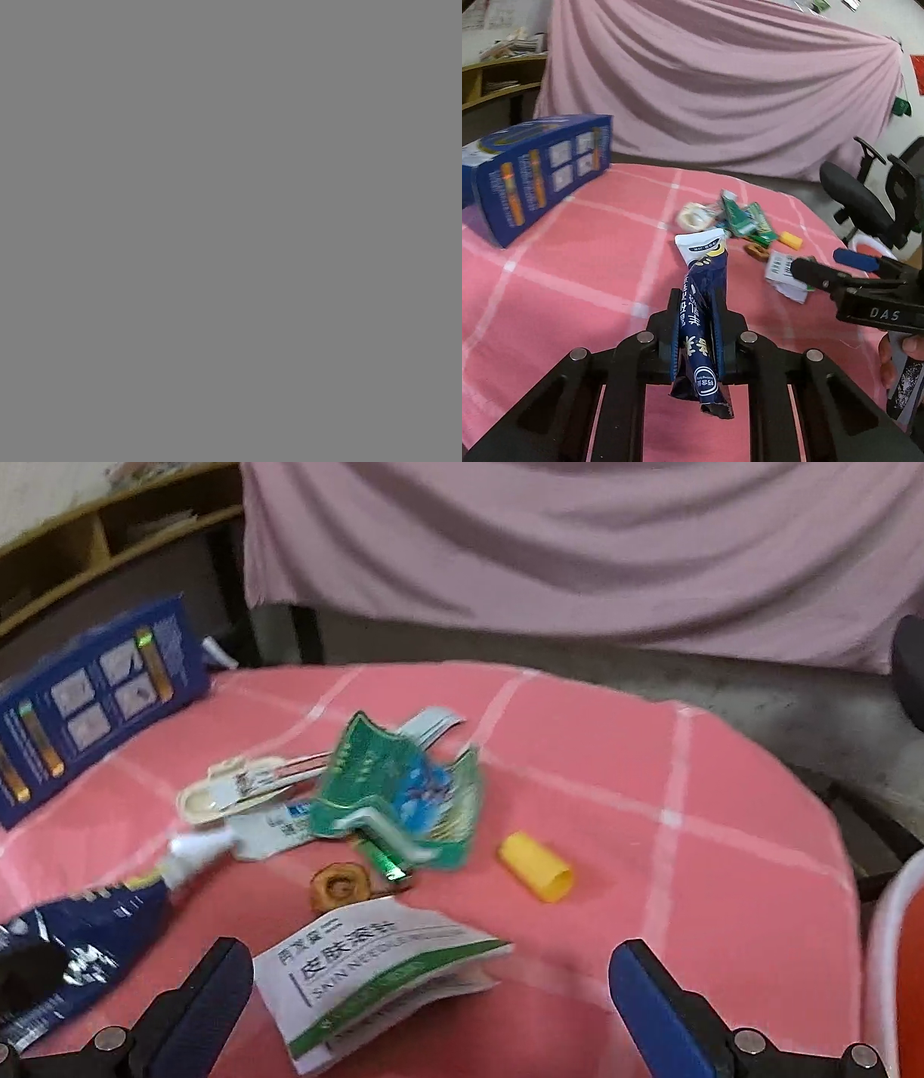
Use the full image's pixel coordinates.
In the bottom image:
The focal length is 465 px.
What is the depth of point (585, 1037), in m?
0.117
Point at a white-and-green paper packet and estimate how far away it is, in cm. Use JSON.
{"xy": [371, 981], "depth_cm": 11.8}
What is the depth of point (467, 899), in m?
0.163
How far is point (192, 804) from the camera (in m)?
0.187
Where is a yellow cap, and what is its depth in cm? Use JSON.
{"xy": [537, 867], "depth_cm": 16.2}
